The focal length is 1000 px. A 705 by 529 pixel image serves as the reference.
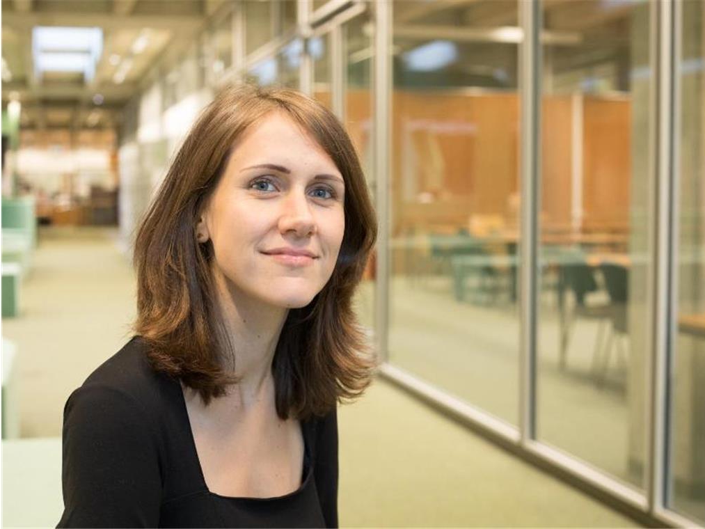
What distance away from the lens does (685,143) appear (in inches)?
138

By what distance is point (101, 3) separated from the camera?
2740 millimetres

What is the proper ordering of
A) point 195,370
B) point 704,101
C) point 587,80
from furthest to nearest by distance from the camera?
point 587,80
point 704,101
point 195,370

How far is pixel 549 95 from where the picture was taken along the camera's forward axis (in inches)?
171

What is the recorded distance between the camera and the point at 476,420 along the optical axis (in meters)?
4.81

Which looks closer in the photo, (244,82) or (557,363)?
(244,82)

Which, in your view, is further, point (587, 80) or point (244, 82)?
point (587, 80)

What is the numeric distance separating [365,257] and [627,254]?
106 inches

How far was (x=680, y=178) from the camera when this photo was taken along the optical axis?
3.54m

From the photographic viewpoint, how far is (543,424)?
4549mm

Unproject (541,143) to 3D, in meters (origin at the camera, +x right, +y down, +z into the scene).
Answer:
(0.84, -0.54, 4.45)

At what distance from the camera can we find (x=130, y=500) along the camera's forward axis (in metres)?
1.15

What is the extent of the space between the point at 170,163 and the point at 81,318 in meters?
1.71

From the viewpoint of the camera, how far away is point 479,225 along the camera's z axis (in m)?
5.01

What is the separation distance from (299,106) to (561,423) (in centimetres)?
345

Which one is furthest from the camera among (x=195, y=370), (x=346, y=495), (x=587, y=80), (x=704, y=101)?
(x=587, y=80)

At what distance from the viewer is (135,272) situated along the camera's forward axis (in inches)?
53.4

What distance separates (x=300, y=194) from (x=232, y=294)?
0.19 metres

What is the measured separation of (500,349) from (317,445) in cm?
351

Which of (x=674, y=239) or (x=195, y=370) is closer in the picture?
(x=195, y=370)

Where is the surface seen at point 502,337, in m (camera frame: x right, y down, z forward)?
(0.74, 0.36, 4.91)

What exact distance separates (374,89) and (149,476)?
4.49 m

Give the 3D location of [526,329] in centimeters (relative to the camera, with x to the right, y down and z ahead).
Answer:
(80, 30, 460)
